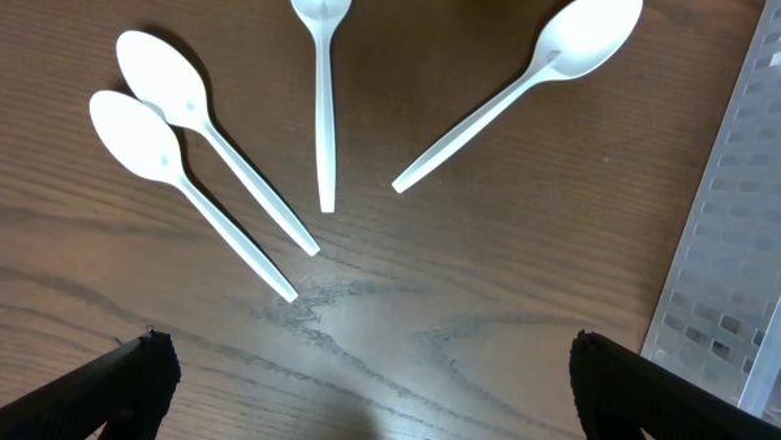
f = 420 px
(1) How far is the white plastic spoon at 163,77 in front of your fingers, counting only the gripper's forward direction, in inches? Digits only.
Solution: 7.2
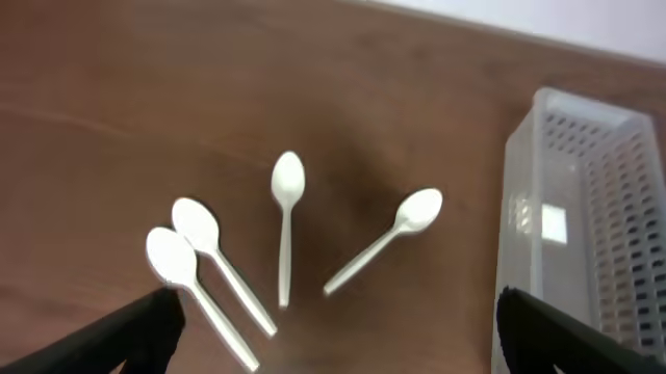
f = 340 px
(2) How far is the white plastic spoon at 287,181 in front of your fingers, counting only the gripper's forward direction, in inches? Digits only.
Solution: 10.9
